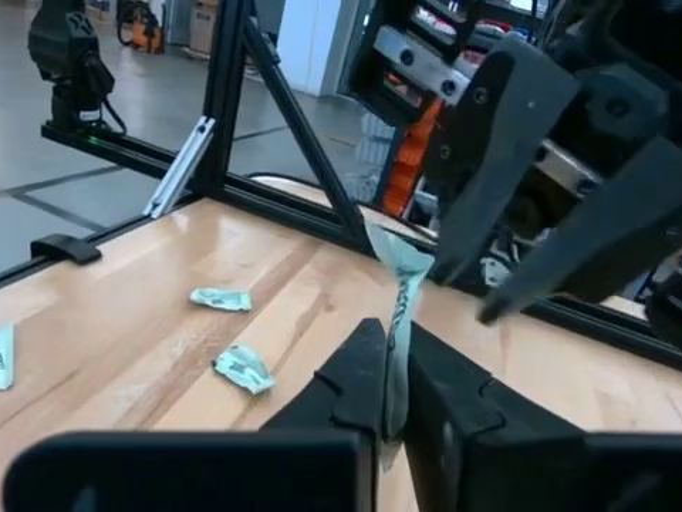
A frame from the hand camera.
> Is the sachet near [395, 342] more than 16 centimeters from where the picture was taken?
No
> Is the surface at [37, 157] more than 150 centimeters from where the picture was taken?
Yes
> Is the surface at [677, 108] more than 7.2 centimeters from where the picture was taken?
Yes
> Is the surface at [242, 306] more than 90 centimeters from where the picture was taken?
No
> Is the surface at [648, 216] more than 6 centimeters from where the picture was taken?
Yes
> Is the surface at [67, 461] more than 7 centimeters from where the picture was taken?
No
